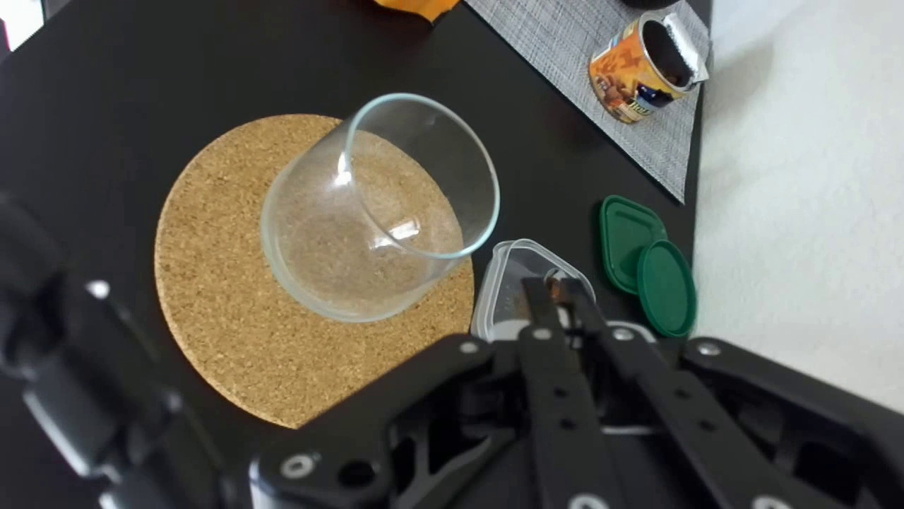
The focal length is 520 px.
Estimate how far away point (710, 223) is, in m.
0.535
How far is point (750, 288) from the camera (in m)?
0.457
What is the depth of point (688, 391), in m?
0.098
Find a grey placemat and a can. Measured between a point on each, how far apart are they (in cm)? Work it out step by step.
Grey placemat: pixel (556, 30), depth ~ 49.6 cm
Can: pixel (647, 68), depth ~ 45.9 cm
Offset across the image ~ 8.9 cm
Depth offset = 49.6 - 45.9 = 3.7 cm
Distance = sqrt(offset across the image**2 + depth offset**2) = sqrt(8.9**2 + 3.7**2) = 9.6 cm
